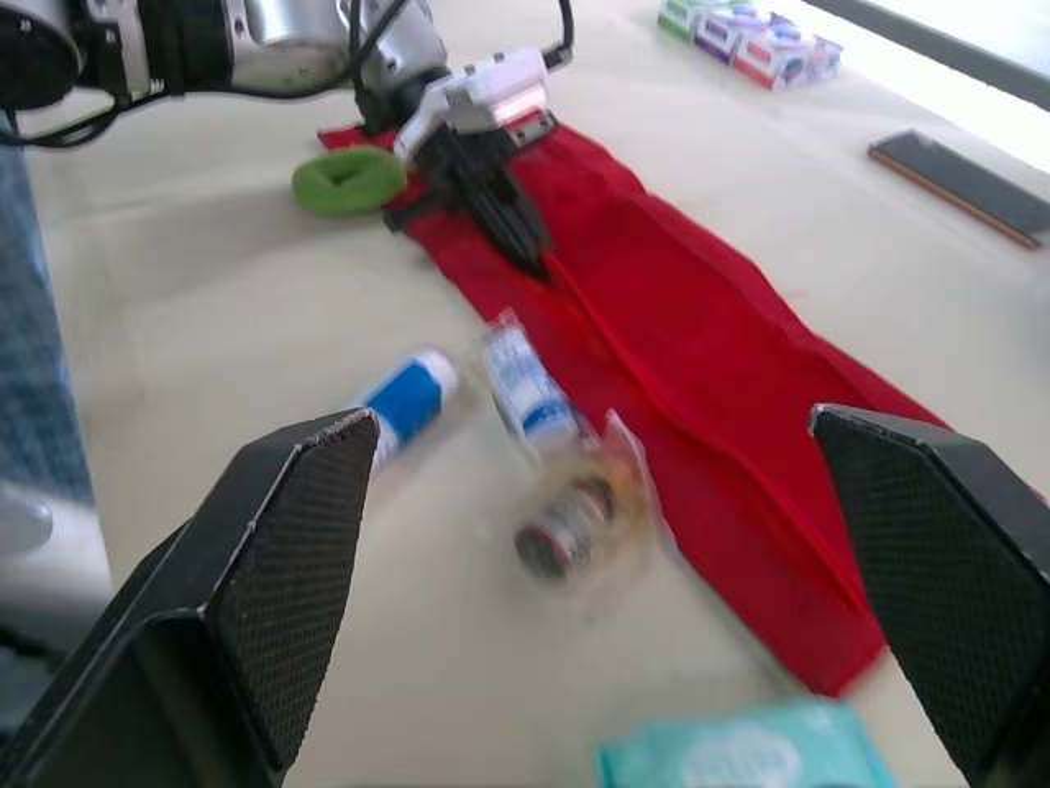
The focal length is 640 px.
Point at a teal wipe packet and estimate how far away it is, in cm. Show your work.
Location: (747, 764)
Opposite edges: (609, 743), (873, 743)
Apparent size = 873 - 609 = 264 px
True size ~ 9.2 cm
Distance = focal length * true size / apparent size = 640 * 9.2 / 264 = 22.3 cm
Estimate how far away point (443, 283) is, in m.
0.387
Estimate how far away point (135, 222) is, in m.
0.401
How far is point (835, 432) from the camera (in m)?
0.097
